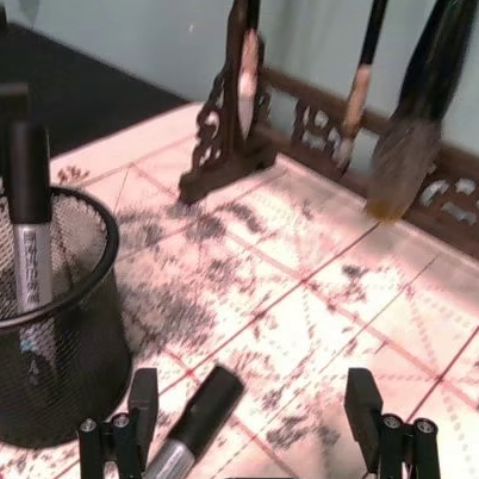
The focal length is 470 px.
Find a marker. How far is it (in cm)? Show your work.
Pixel: (192, 424)
Opposite edges: (176, 423), (209, 446)
Size in pixels = √((209 − 176)² + (446 − 423)²) = 40 px
True size ≈ 2.0 cm
Depth = focal length × true size ÷ size in pixels = 470 × 2.0 ÷ 40 = 23.5 cm
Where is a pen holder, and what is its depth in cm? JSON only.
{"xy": [5, 343], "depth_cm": 17.7}
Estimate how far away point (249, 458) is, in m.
0.229
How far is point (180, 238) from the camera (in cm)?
35.0
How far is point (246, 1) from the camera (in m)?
0.297
